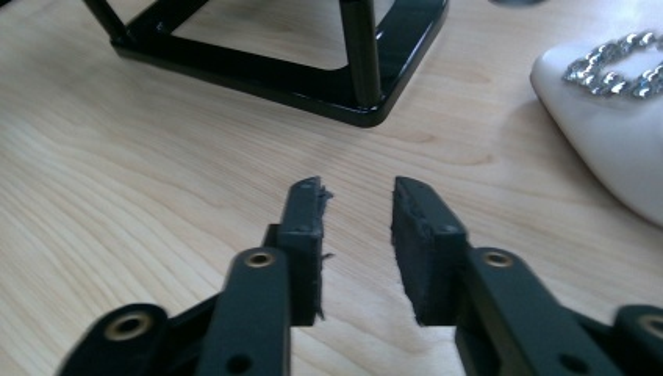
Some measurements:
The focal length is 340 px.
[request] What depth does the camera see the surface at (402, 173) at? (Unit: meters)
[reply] About 0.188 m.
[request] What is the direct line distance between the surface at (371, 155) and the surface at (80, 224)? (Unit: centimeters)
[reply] Around 18.3 cm.
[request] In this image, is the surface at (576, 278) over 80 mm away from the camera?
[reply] yep
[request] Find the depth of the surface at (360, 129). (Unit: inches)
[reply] The surface at (360, 129) sits about 8.3 in away.
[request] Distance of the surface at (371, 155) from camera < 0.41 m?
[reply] yep
